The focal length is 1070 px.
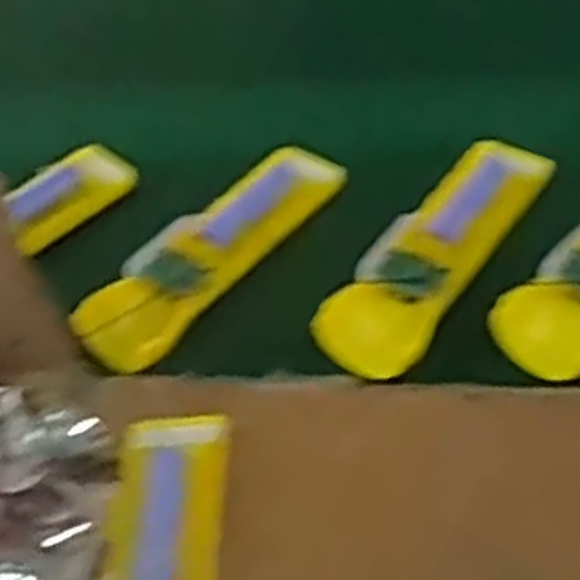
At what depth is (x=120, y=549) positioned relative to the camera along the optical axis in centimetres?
43.7

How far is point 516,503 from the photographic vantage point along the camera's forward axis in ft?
1.469

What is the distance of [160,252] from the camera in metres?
0.546

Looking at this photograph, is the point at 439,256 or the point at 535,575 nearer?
the point at 535,575

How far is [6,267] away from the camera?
1.599ft

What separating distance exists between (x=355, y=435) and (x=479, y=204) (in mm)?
142

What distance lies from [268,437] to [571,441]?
13.4 centimetres

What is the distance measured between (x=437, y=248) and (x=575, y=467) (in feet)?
0.425

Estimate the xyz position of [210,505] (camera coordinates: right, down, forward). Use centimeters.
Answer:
(-3.3, 9.0, 44.9)

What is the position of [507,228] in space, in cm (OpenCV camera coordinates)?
(11.1, -3.1, 53.9)

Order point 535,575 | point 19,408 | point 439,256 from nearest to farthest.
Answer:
point 535,575
point 19,408
point 439,256

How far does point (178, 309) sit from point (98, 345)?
4.2 cm

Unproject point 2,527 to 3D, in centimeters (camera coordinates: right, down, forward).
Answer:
(-11.6, 9.6, 44.5)

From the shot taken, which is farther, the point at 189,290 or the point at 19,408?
the point at 189,290

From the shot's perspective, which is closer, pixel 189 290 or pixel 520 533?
pixel 520 533

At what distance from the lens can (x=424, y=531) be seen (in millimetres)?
444

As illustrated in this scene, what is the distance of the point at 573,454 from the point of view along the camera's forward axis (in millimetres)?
458

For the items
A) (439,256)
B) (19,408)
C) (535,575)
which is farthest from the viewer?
(439,256)

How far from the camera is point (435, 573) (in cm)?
43.1

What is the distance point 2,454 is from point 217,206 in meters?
0.182

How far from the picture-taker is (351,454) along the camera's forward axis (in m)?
0.473

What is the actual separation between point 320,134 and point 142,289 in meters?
0.188

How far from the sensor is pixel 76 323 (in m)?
0.528
